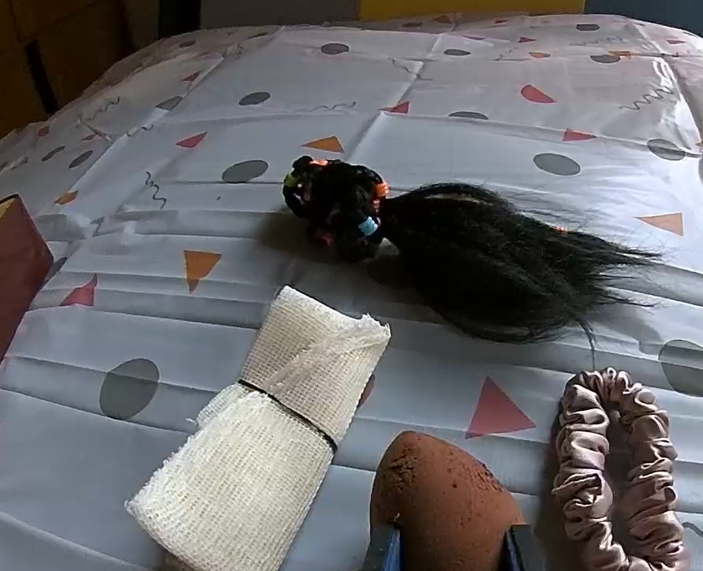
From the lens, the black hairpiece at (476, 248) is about 0.188m away.
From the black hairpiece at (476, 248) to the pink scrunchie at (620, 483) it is 0.105m.
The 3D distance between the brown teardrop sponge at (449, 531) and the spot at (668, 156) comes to 0.326m.
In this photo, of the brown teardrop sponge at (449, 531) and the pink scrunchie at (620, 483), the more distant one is the pink scrunchie.
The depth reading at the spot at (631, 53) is 0.415m.
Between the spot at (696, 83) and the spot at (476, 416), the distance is 0.408m.
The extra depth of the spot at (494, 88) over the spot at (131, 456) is 0.232m.
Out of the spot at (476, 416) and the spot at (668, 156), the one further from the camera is the spot at (668, 156).
